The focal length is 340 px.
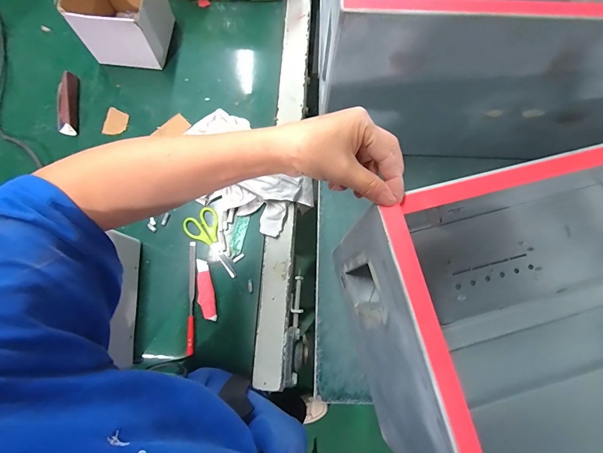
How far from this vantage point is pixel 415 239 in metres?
0.59

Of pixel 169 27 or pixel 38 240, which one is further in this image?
pixel 169 27

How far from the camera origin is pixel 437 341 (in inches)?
10.20

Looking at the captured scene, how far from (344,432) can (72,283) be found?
1.21m

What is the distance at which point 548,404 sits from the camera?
557mm

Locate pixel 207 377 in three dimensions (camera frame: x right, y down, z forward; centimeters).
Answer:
(-13.6, 22.0, 48.9)

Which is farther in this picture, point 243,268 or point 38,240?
point 243,268

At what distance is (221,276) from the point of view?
0.57 metres

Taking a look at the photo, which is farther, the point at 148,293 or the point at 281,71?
the point at 281,71

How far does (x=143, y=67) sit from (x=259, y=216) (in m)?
0.38

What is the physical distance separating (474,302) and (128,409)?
1.754 feet

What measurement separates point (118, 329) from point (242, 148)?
39.3cm

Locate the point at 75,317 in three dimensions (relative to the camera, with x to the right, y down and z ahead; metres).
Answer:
(-0.171, 0.069, 0.253)

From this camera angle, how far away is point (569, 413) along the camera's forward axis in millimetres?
531

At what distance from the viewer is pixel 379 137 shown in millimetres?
255

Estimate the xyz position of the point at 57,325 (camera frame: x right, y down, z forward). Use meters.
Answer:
(-0.169, 0.068, 0.233)

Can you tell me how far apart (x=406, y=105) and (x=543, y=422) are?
56.3cm

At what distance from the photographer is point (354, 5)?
33.1 centimetres

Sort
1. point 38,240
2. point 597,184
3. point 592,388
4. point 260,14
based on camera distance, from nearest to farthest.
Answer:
point 38,240
point 592,388
point 597,184
point 260,14

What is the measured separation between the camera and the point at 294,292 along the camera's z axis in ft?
1.89

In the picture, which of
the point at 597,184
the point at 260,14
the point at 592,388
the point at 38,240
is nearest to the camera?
the point at 38,240

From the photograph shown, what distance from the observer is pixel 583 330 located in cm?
55.7

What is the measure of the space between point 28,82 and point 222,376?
2.278ft
